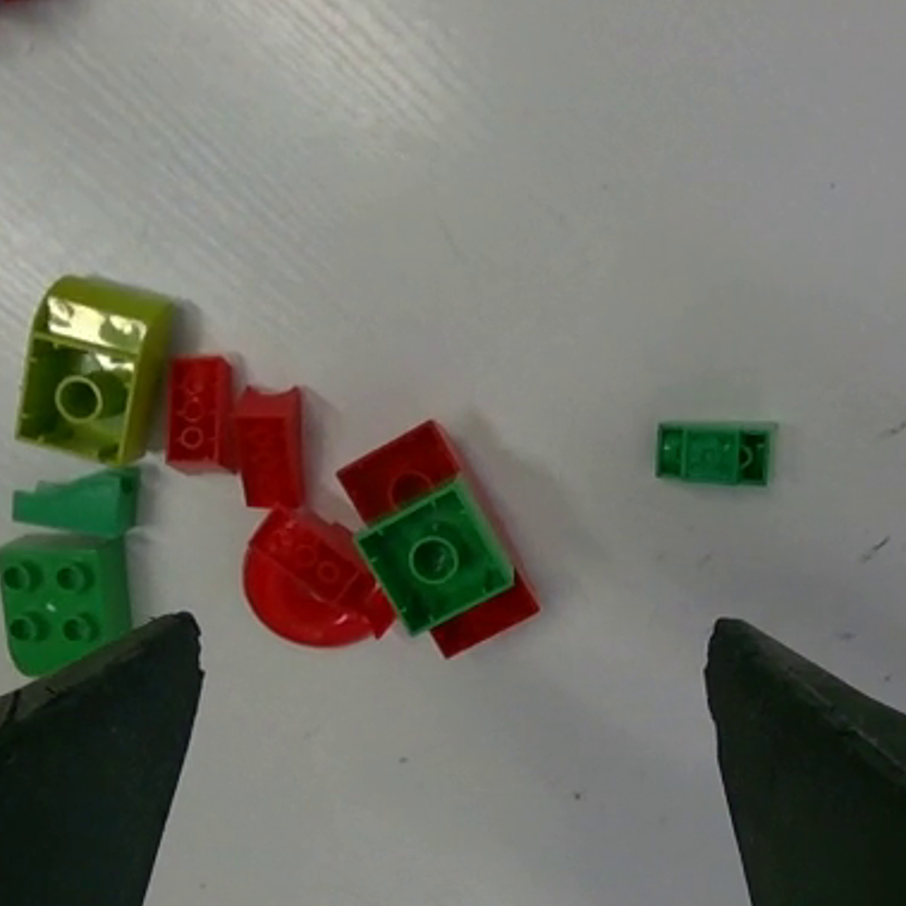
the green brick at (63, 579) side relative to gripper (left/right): Left.
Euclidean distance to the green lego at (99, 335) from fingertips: 0.166 metres.
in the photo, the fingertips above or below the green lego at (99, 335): Below.
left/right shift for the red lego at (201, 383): Left 0.077 metres.
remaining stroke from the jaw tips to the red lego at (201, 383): 0.121 metres.
